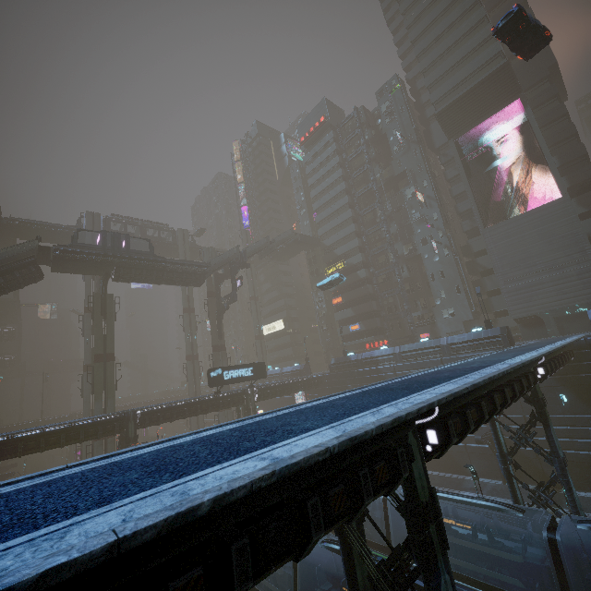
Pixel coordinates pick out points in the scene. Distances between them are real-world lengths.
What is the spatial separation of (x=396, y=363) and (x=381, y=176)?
34937 mm

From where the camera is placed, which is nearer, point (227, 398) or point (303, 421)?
point (303, 421)

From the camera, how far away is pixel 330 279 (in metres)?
40.0

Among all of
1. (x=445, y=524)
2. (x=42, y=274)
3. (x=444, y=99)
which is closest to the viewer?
(x=445, y=524)

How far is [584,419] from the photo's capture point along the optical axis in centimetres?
2403

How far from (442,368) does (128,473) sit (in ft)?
46.4

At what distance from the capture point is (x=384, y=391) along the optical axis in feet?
30.2

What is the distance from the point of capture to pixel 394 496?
7.36m

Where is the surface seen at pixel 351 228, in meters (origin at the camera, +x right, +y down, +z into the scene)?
(10.42, -12.49, 55.12)

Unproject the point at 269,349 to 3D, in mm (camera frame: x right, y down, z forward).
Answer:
(-6880, 14122, 77250)

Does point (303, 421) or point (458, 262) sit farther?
point (458, 262)

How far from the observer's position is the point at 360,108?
5794cm

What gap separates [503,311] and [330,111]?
50602 mm

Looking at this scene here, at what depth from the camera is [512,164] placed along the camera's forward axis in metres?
54.3

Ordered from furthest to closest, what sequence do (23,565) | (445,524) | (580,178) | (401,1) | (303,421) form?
1. (401,1)
2. (580,178)
3. (445,524)
4. (303,421)
5. (23,565)

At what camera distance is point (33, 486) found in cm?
468

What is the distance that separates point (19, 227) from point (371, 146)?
60.6m

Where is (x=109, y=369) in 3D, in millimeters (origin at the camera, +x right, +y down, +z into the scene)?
(-23456, 9371, 37250)

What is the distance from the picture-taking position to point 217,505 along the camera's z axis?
2910mm

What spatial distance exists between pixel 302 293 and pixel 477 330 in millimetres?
48925

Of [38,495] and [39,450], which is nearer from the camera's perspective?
[38,495]

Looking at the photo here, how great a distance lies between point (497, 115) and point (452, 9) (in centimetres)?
2008

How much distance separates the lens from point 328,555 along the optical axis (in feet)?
50.7
